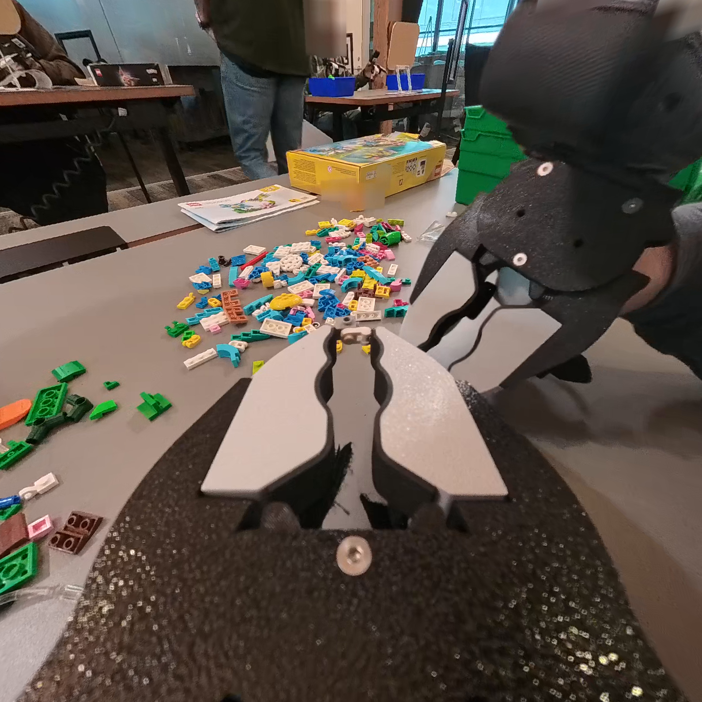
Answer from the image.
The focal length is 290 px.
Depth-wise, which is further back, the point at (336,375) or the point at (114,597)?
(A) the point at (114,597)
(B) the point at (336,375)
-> B
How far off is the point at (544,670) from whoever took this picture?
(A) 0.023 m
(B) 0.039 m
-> B
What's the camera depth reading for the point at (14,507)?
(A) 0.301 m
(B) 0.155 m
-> B
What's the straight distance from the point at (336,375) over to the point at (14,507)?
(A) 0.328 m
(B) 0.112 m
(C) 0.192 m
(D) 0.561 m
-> C
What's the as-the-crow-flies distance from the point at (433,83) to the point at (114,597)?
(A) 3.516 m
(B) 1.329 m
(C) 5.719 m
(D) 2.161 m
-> C
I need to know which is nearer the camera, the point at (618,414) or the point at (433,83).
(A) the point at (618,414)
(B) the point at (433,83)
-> A
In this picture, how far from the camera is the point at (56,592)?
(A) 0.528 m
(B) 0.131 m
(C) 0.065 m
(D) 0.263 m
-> B
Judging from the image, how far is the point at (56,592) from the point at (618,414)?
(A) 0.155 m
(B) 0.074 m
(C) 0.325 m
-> C
